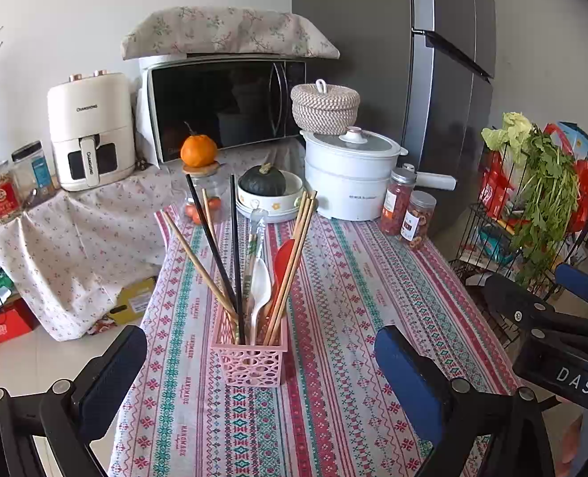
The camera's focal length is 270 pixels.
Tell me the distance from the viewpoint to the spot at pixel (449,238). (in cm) 119.3
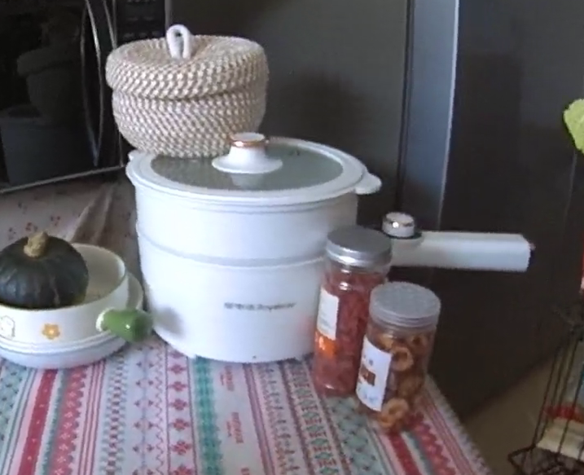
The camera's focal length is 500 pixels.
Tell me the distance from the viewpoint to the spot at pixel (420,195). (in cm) 74.9
